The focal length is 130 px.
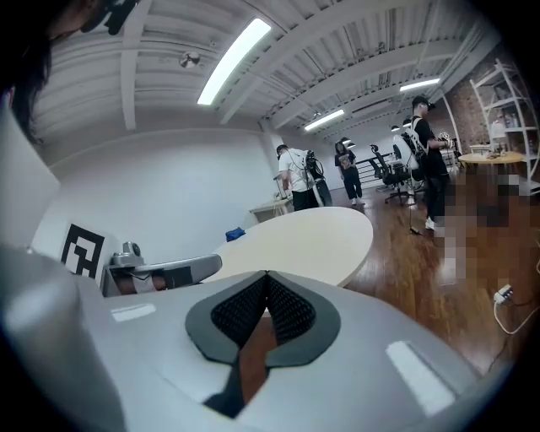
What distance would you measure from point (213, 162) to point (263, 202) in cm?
135.1

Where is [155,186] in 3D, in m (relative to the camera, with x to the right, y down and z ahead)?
(-1.703, -0.383, 1.492)

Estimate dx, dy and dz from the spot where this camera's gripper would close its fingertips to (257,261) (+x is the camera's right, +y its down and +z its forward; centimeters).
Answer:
(-5.2, 17.6, 46.0)

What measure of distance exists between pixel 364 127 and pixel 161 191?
6.126 metres

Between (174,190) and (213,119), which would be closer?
(174,190)

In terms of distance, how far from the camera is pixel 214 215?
2116 millimetres

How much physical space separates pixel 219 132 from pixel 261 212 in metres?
1.910

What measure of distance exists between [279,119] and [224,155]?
1.794 metres

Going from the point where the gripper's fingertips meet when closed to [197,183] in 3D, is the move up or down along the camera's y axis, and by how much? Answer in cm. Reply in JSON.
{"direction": "up", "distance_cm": 52.9}

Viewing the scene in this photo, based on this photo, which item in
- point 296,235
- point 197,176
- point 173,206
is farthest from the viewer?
point 197,176

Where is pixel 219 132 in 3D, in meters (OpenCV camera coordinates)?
(-1.045, -1.647, 2.276)

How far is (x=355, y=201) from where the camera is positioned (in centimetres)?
279.3

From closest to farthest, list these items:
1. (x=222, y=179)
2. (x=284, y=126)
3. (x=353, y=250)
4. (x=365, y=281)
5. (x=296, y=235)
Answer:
(x=353, y=250), (x=296, y=235), (x=365, y=281), (x=222, y=179), (x=284, y=126)

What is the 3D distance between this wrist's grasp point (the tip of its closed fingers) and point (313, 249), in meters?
0.447

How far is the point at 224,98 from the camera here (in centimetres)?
177.9

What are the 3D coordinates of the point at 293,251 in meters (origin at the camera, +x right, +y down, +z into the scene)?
(0.101, 0.177, 0.544)

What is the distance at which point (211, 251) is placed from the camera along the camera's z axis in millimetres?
2000

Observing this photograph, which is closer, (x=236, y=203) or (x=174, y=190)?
(x=174, y=190)

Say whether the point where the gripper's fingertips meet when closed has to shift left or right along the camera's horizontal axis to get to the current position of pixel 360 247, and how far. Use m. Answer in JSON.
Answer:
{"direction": "right", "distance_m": 0.323}

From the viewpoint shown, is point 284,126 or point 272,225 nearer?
point 272,225

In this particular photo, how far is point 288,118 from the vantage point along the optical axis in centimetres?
271.1

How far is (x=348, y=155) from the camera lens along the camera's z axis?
2438mm

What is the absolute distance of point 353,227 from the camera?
0.523m

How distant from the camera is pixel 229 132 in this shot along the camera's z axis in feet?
8.007

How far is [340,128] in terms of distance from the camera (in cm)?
401.1

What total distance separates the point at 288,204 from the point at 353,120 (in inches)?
178.72

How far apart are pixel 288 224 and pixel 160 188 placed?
1935 millimetres
